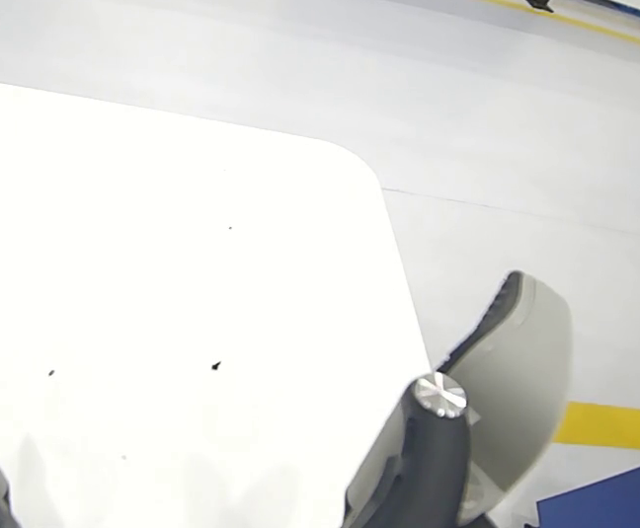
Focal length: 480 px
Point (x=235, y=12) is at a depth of 191 centimetres.
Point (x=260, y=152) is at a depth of 40 centimetres.
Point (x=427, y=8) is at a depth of 250 centimetres.
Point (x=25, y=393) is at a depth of 22 centimetres.
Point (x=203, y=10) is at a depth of 184 centimetres.
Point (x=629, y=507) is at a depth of 84 centimetres.
